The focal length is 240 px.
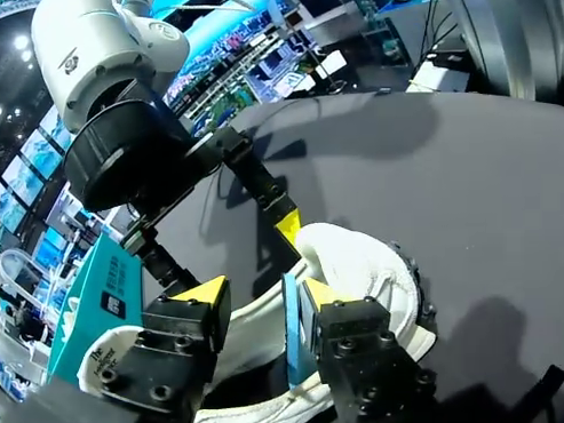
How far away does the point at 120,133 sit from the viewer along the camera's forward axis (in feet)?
0.297

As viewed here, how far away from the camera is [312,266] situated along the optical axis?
0.134 m

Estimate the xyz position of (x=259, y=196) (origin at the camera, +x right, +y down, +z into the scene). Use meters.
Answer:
(-0.016, -0.011, 0.173)

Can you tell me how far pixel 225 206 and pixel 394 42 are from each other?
2.140 metres

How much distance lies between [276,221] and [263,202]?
0.052ft

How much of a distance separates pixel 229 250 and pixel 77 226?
5460 mm

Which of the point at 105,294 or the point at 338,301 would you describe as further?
the point at 105,294

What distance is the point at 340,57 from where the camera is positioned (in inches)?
103.50

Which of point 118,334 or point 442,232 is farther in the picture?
point 442,232

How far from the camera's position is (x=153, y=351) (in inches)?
2.54

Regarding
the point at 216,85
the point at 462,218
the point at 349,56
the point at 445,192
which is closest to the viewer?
the point at 462,218

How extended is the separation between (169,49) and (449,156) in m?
0.341

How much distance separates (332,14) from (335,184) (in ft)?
12.420

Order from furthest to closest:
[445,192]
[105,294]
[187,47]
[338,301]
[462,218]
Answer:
[105,294], [187,47], [445,192], [462,218], [338,301]

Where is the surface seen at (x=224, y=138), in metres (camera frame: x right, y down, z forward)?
(-0.038, -0.048, 0.154)

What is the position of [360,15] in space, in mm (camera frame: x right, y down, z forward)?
(726, -1725, 1545)

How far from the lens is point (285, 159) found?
42.0 cm

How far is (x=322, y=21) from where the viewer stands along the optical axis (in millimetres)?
2849

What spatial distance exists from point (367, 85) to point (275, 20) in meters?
1.098

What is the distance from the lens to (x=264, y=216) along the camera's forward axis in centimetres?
35.9

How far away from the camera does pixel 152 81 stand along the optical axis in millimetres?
173

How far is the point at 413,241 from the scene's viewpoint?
0.192 meters

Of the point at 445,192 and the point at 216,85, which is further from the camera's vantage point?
the point at 216,85
